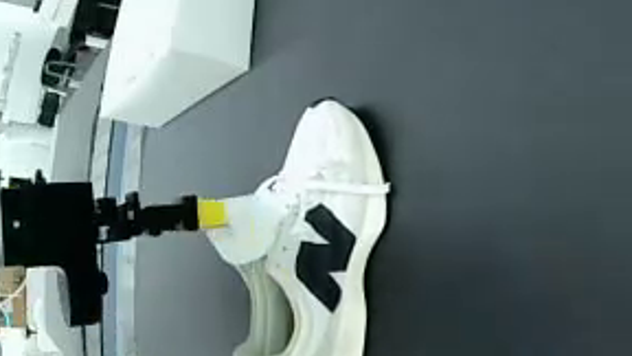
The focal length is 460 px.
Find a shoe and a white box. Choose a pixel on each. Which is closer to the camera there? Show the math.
Shoe: at (299, 240), depth ≈ 42.4 cm
White box: at (181, 42), depth ≈ 59.1 cm
Compare the depths: 42.4 < 59.1
Answer: shoe
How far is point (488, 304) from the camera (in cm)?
37.3
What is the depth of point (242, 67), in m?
0.673
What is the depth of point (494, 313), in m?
0.368
